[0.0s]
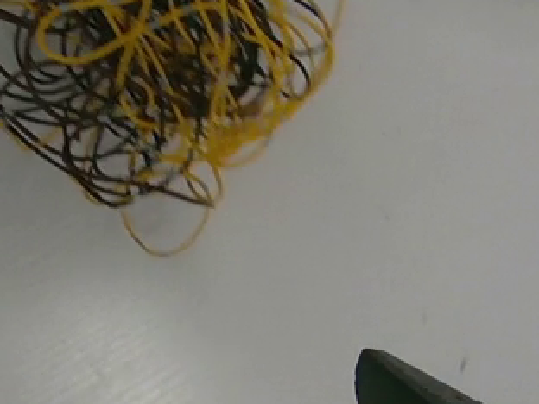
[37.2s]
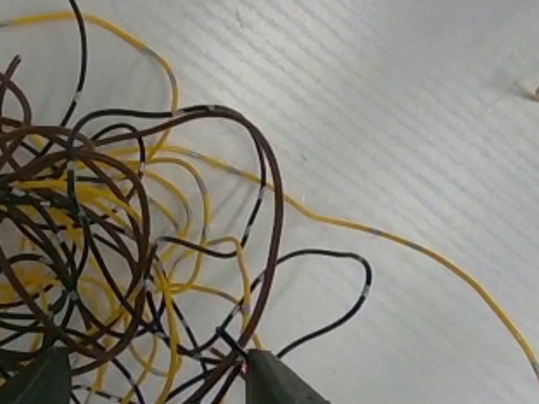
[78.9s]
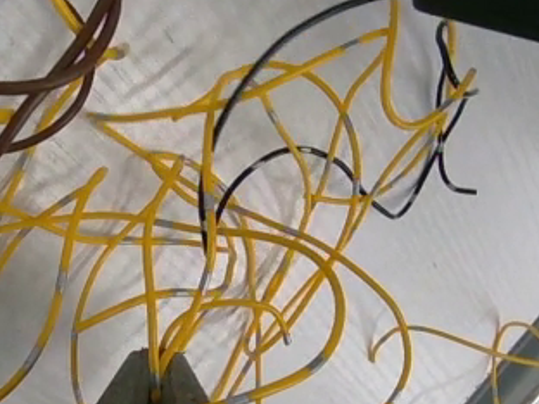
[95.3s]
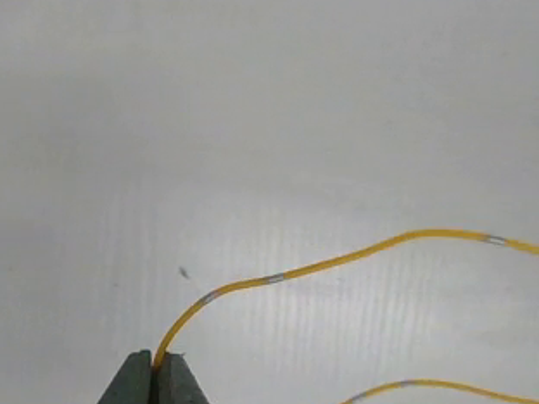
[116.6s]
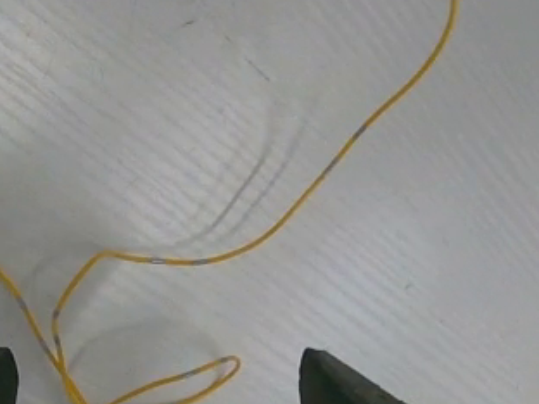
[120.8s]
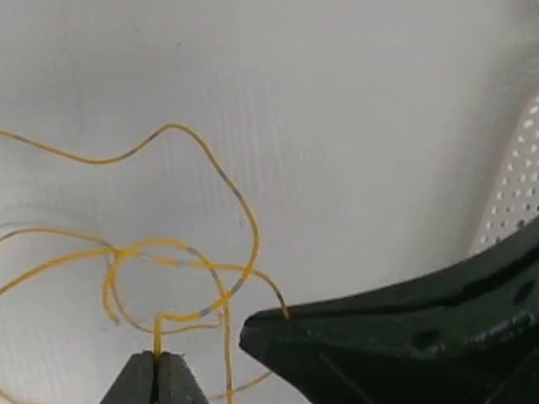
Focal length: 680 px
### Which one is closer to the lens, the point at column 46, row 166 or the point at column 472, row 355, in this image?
point at column 472, row 355

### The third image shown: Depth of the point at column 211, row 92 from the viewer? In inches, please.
6.0

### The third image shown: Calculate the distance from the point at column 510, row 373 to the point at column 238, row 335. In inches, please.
5.5

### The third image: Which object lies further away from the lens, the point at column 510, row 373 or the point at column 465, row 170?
point at column 510, row 373

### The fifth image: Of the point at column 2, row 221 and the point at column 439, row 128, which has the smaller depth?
point at column 2, row 221

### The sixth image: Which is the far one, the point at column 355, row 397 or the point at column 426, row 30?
point at column 426, row 30

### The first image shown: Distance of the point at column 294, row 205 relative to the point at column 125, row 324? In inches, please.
3.4

